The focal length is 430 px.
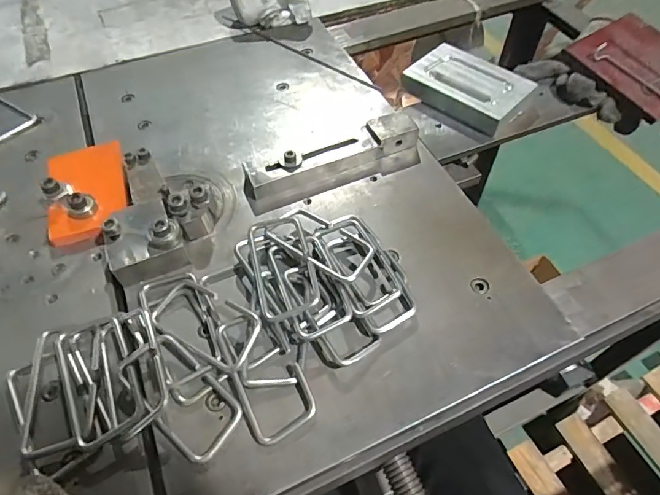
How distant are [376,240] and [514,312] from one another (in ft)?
0.47

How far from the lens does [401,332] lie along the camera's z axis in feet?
1.22

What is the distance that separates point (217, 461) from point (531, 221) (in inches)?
58.79

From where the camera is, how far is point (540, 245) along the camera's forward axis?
61.54 inches

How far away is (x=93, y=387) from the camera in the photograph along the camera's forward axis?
1.151 ft

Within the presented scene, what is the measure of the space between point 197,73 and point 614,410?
3.962ft

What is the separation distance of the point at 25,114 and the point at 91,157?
0.15m

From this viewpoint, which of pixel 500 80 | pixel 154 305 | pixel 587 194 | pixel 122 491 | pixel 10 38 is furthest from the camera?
pixel 587 194

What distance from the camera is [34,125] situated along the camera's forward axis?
55.5 centimetres

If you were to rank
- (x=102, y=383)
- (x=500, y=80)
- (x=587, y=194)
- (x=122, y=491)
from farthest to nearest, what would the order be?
(x=587, y=194) > (x=500, y=80) > (x=102, y=383) > (x=122, y=491)

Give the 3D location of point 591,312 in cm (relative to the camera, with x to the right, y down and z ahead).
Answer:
(24.6, 6.1, 39.8)

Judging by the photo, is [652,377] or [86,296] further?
[652,377]

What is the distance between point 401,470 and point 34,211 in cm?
48.5

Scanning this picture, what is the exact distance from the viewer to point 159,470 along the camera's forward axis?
0.32 meters

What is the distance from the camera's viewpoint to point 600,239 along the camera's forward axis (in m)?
1.39

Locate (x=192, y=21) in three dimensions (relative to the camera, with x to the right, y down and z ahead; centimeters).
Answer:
(-21.8, -35.8, 70.8)

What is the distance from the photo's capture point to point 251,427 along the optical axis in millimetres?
329

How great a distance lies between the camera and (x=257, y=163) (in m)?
0.47

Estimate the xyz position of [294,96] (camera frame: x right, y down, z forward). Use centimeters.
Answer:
(-4.6, -19.8, 57.6)

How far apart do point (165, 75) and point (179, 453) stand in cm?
49.9

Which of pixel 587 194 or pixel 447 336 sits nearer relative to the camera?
pixel 447 336

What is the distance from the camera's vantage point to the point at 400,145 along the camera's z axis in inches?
19.78

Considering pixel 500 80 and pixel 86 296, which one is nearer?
pixel 86 296
